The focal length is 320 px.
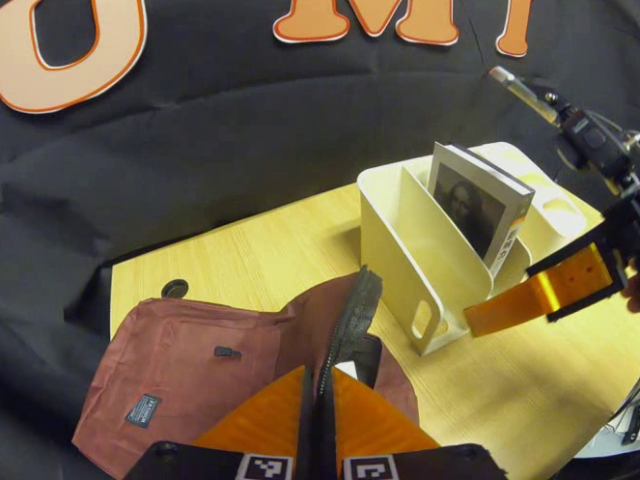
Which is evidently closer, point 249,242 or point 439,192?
point 439,192

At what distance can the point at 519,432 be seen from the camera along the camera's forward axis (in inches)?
10.90

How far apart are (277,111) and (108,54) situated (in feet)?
0.96

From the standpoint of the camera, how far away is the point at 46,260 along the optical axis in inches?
16.60

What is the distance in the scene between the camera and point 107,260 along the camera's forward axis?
548mm

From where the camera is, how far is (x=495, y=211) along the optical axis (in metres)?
0.33

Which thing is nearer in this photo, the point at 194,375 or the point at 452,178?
the point at 194,375

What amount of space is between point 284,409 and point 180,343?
0.963 feet

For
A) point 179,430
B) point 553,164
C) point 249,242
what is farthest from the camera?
point 553,164

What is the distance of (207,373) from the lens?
0.31 m

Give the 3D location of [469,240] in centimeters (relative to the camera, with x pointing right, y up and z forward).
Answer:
(21.1, 0.1, 39.9)

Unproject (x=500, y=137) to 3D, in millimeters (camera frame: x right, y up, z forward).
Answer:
(551, 357, 780)

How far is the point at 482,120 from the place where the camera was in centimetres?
68.4

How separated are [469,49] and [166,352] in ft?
2.70

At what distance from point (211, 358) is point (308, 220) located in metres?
0.39

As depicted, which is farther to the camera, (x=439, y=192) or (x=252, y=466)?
(x=439, y=192)

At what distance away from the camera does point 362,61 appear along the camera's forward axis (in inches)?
17.31

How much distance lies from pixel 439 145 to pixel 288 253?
344 millimetres

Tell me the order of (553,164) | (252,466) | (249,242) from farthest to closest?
(553,164)
(249,242)
(252,466)

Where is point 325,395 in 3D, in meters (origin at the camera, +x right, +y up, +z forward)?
(0.003, -0.070, 0.108)

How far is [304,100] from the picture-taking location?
46.9cm

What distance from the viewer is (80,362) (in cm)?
39.8

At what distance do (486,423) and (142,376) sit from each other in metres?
0.45
